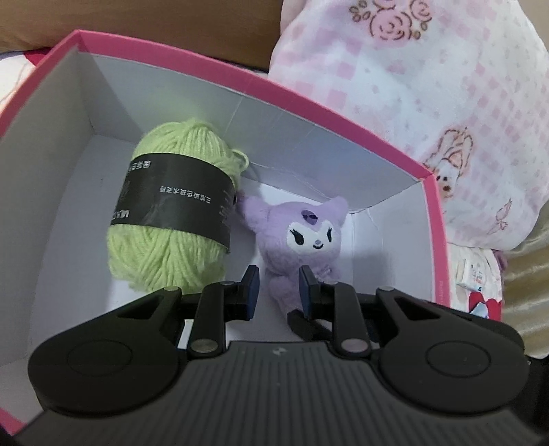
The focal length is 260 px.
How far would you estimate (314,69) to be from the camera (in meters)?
0.18

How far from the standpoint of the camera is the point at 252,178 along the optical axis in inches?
8.98

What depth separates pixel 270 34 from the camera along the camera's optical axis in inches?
8.19

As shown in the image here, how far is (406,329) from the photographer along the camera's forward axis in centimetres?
6.1

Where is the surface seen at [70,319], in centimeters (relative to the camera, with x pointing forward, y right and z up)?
(12.8, -14.9, -7.8)

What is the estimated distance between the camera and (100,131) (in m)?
0.18

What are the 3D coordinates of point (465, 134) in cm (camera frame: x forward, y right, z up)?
(22.8, 21.7, 8.9)

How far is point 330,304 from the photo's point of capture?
101mm

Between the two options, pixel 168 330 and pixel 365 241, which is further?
pixel 365 241

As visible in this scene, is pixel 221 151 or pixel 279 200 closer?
pixel 221 151

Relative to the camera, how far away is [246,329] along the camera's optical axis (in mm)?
187

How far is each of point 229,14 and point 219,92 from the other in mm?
122

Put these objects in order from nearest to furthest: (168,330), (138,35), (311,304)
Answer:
(168,330) < (311,304) < (138,35)

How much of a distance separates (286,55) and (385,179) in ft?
0.44

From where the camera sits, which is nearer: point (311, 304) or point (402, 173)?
point (311, 304)

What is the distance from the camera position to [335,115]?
0.15 meters

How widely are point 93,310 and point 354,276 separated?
23.5 centimetres

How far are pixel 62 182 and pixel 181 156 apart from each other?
11.4 cm

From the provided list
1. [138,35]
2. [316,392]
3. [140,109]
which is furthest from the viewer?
[138,35]

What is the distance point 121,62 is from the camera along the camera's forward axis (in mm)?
114

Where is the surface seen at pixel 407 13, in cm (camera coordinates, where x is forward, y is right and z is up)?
(14.3, 10.7, 16.4)

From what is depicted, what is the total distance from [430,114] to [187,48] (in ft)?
0.82

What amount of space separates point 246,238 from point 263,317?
66 mm
